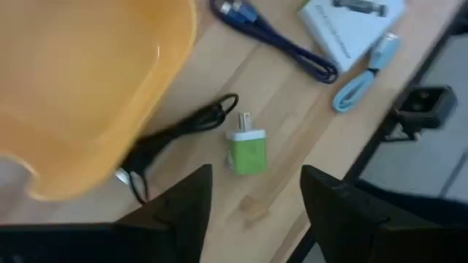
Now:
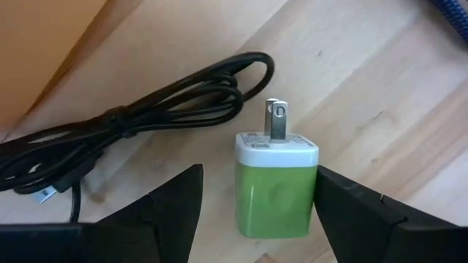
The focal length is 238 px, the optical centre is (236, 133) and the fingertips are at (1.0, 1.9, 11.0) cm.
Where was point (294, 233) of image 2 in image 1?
[261, 168]
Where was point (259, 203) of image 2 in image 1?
[244, 156]
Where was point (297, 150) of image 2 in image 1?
[256, 131]
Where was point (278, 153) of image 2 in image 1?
[249, 134]
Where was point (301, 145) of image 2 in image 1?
[258, 129]
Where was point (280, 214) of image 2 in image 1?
[253, 160]
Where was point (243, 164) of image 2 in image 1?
[235, 140]
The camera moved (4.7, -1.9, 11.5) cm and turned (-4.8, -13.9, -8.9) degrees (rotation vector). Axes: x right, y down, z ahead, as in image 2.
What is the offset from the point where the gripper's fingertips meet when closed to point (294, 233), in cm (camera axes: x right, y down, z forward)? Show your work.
Match in image 1: (261, 168)
Lens distortion: small
Corrected for the turn = (261, 168) rotated by (4.8, 13.9, 8.9) degrees = (317, 157)
Disparity in y = 157 - 233 = -76 px
Pixels from centre = 157 - 133 = 24 px
Depth = (focal length * move down - pixels from centre * move ahead) / disparity = (238 * (-1.9) - 24 * 11.5) / (-76) = (-452.2 - 276) / (-76) = -728.2 / (-76) = 9.6 cm
Right of the camera = (x - centre x) * depth / focal length = (294 - 236) * 9.6 / 238 = 2.3 cm
Down from the camera = (y - centre y) * depth / focal length = (233 - 133) * 9.6 / 238 = 4.0 cm
Offset = (right, down, depth) - fingertips = (2.3, 4.0, 9.6) - (1.0, 1.9, 11.0) = (1.3, 2.1, -1.4) cm
Between the fingers? maybe
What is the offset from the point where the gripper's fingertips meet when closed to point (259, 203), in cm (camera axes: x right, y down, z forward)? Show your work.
Match in image 1: (244, 156)
Lens distortion: small
Corrected for the turn = (244, 156) rotated by (4.8, 13.9, 8.9) degrees = (301, 142)
Disparity in y = 142 - 203 = -61 px
Pixels from centre = 142 - 133 = 9 px
Depth = (focal length * move down - pixels from centre * move ahead) / disparity = (238 * (-1.9) - 9 * 11.5) / (-61) = (-452.2 - 103.5) / (-61) = -555.7 / (-61) = 9.1 cm
Right of the camera = (x - centre x) * depth / focal length = (259 - 236) * 9.1 / 238 = 0.9 cm
Down from the camera = (y - centre y) * depth / focal length = (203 - 133) * 9.1 / 238 = 2.7 cm
Offset = (right, down, depth) - fingertips = (0.9, 2.7, 9.1) - (1.0, 1.9, 11.0) = (-0.1, 0.8, -1.9) cm
Between the fingers? yes
